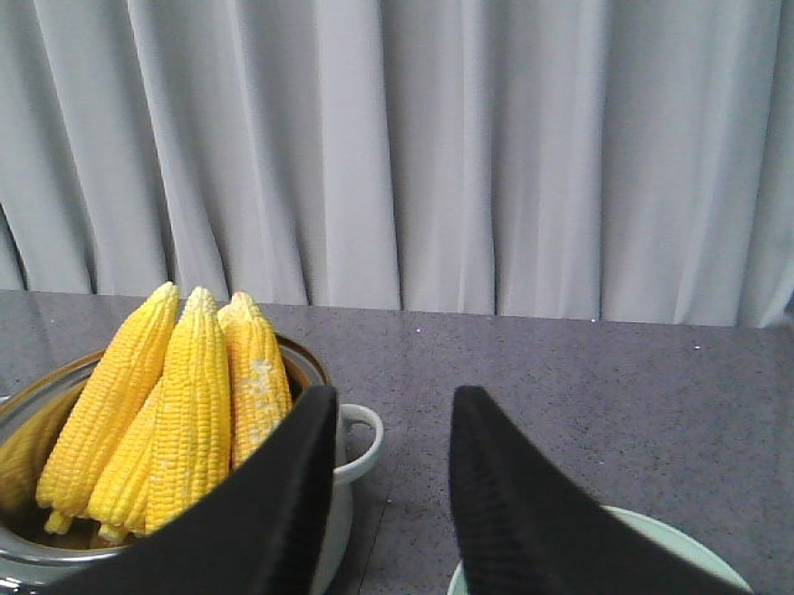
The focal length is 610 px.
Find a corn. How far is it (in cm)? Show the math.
Position in the image: (128, 371)
Endpoints: (83, 392), (132, 419)
Size in the image = sqrt((132 - 83)^2 + (419 - 392)^2) = 56 px
Actual size: about 4.1 cm
Distance = focal length * actual size / size in the image = 610 * 4.1 / 56 = 44.7 cm
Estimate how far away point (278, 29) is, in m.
0.707
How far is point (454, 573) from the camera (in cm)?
45.0
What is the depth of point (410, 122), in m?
0.721
